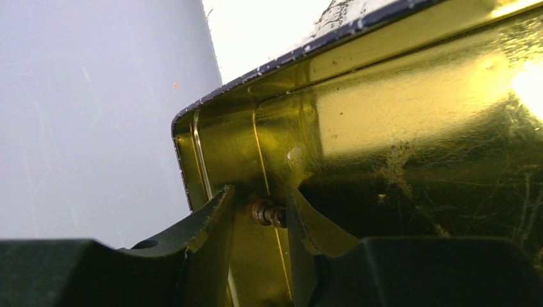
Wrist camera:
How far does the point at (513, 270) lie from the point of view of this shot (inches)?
1.3in
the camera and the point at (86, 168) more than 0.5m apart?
no
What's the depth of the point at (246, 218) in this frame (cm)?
14.5cm
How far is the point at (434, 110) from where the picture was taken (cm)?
8.9cm
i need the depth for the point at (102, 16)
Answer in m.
0.217m
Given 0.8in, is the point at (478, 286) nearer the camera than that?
no
